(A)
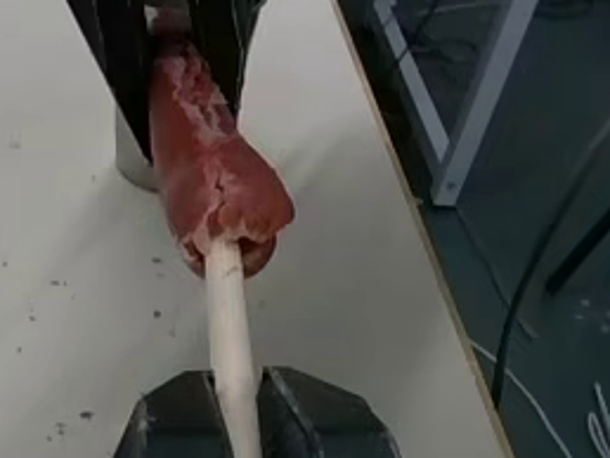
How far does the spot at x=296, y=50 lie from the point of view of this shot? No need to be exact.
19 inches
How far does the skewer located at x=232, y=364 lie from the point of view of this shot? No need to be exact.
4 inches
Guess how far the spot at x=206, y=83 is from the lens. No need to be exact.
7 inches
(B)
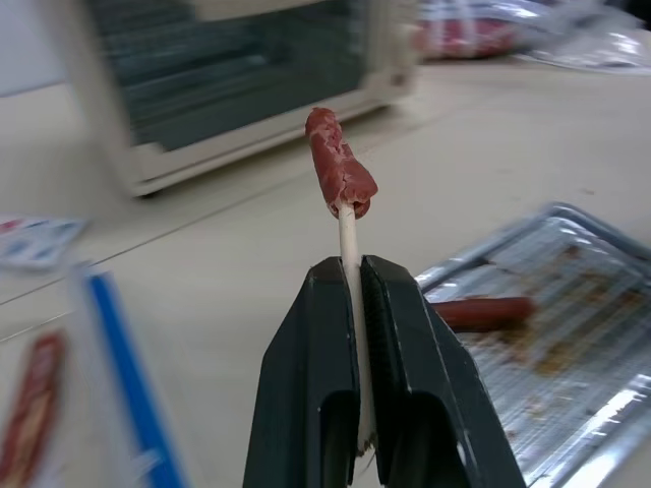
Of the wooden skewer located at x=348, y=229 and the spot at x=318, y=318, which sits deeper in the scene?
the wooden skewer located at x=348, y=229
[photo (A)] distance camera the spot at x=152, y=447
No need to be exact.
3 inches
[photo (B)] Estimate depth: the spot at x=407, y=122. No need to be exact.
17 inches
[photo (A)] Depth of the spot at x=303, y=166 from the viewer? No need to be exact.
16 inches
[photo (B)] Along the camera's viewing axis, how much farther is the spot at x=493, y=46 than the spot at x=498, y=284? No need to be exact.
10 inches
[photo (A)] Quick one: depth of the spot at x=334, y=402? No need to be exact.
3 inches
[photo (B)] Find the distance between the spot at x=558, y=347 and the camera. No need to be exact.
9 inches
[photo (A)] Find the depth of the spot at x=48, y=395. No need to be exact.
11 inches
